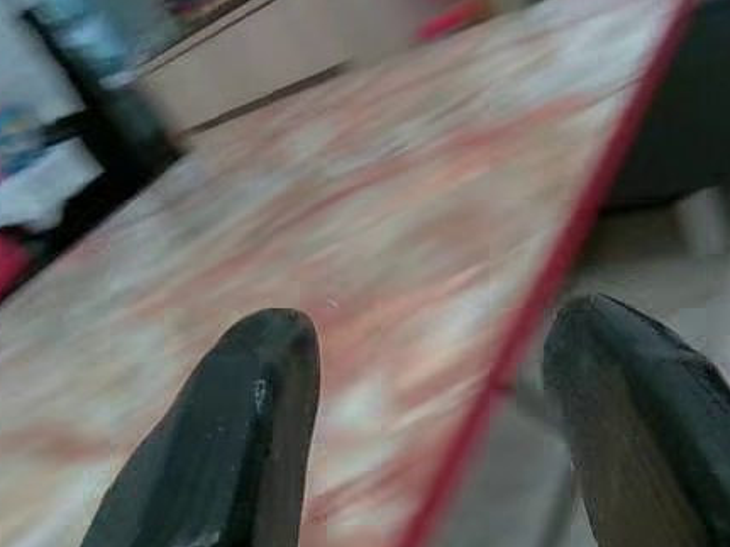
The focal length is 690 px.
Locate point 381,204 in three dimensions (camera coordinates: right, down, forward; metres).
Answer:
(0.014, -0.056, 0.562)

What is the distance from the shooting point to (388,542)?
0.255 m

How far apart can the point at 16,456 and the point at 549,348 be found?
51.3 centimetres

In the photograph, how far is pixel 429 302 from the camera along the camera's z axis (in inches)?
15.38

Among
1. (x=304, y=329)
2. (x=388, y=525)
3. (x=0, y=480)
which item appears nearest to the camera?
(x=304, y=329)

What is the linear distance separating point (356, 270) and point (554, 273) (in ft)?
0.511

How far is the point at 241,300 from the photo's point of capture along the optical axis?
538mm

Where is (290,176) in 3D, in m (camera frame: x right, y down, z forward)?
(-0.085, -0.109, 0.787)

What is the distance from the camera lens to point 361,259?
48.6 centimetres

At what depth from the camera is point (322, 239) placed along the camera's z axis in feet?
1.839

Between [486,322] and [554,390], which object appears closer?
[554,390]

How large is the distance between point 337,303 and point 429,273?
67 millimetres

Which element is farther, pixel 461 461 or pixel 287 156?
pixel 287 156

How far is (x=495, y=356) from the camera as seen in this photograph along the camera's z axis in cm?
31.9

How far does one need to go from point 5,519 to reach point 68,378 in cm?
17.6

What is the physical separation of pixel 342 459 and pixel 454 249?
169mm

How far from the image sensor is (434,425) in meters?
0.298

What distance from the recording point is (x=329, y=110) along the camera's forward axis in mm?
972

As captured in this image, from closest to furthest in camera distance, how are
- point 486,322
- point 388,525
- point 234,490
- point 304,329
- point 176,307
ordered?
point 234,490 < point 304,329 < point 388,525 < point 486,322 < point 176,307

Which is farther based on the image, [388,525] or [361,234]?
[361,234]

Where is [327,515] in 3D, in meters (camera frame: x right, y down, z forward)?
(-0.016, 0.102, 0.286)

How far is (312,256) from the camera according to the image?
53.9cm

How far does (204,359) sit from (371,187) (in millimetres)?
538
